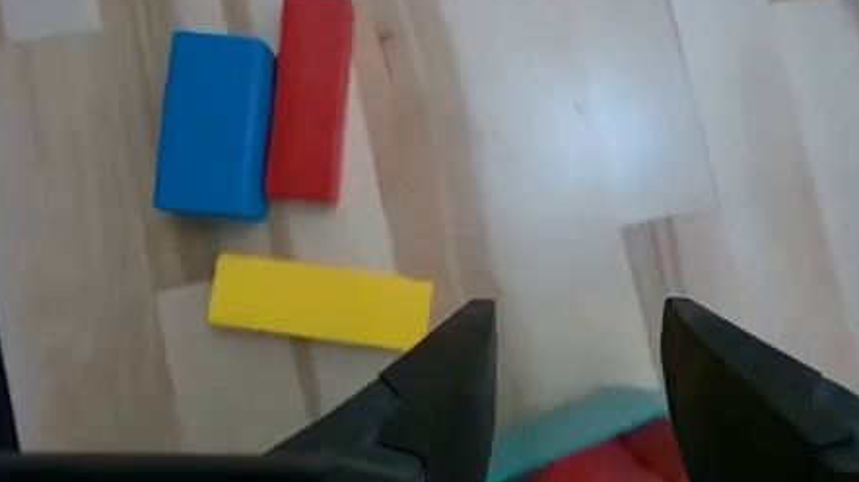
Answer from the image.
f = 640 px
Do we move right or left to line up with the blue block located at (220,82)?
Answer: I'm going with left.
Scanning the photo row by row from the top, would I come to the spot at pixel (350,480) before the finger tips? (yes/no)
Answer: No.
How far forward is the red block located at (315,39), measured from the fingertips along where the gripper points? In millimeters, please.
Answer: Approximately 140mm.
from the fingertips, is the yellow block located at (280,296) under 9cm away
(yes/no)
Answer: no
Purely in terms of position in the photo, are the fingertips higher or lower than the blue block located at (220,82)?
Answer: In the photo, the fingertips appear lower than the blue block located at (220,82).
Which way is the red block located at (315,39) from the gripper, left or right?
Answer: My answer: left.
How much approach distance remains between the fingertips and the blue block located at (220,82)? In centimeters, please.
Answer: That'd be 12cm.
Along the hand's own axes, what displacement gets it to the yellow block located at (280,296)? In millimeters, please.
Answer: Shift 93mm to the left, 47mm down and 100mm forward.
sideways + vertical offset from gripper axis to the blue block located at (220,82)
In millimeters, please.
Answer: To line the gripper up with the blue block located at (220,82) in its own frame, it should move 109mm to the left and 24mm up.
